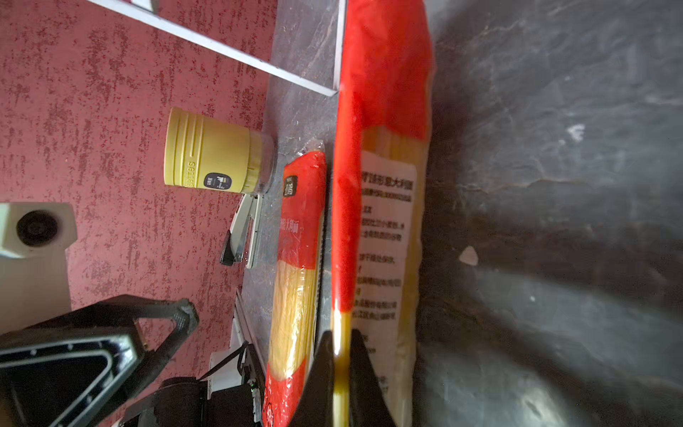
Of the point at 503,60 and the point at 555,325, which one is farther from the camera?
the point at 503,60

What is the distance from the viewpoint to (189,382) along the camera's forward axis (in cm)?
31.0

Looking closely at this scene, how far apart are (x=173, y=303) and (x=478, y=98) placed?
211 millimetres

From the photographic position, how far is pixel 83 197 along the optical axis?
1.489ft

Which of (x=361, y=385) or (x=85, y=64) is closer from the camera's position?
(x=361, y=385)

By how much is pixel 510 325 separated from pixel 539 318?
0.01 metres

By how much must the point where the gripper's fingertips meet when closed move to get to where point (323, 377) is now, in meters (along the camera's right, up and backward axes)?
(-0.003, 0.004, 0.024)

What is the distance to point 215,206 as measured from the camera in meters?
0.57

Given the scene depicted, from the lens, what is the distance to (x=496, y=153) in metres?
0.11

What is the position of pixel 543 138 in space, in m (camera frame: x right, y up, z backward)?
(0.080, 0.025, -0.094)

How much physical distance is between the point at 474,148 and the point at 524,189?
3.0cm

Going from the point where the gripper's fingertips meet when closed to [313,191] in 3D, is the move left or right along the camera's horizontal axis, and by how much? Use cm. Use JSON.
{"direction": "left", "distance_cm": 2.2}

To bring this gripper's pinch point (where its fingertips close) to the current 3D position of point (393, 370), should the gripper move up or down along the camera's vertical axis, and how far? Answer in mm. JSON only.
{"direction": "down", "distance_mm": 20}

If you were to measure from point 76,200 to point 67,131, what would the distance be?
0.391ft

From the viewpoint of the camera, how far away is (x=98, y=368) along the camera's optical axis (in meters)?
0.12

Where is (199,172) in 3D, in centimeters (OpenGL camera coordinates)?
(-20.8, 4.9, -36.2)

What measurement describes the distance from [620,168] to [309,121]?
27.6cm

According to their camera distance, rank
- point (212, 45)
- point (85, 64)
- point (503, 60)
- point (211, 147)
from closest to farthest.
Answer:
point (503, 60) → point (212, 45) → point (211, 147) → point (85, 64)

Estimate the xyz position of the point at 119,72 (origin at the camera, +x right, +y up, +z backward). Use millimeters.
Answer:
(-421, 243, -463)

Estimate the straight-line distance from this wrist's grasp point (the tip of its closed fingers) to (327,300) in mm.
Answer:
132

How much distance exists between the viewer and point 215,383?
1.323 ft

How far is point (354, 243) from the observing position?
3.24 inches

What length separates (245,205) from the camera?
462 mm

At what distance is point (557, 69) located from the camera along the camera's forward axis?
9.2cm

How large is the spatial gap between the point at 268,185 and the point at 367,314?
36.4 centimetres

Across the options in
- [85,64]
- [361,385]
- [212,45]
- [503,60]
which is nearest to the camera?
[361,385]

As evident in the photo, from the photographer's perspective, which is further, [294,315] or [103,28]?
[103,28]
